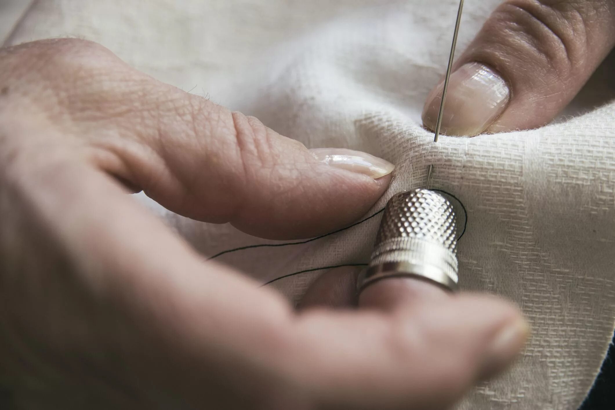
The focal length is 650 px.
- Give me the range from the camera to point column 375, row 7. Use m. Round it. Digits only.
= 0.18
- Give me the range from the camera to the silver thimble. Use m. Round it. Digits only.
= 0.12
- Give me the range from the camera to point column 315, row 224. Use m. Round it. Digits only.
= 0.14
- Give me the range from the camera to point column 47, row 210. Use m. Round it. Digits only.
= 0.10
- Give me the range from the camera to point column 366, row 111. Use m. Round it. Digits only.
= 0.15
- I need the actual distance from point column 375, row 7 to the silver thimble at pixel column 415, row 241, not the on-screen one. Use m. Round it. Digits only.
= 0.08
